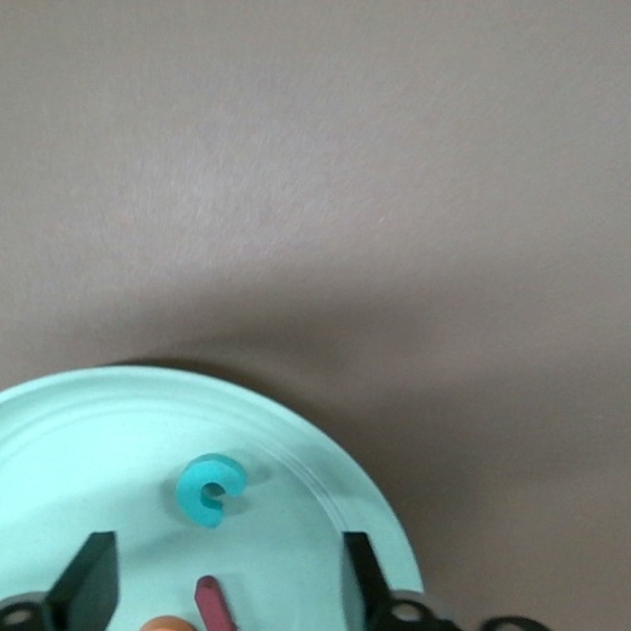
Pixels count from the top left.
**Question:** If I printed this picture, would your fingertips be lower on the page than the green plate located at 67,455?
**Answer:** Yes.

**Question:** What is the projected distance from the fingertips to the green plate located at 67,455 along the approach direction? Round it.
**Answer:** Approx. 3 cm.

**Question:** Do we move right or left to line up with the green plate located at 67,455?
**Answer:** Left.

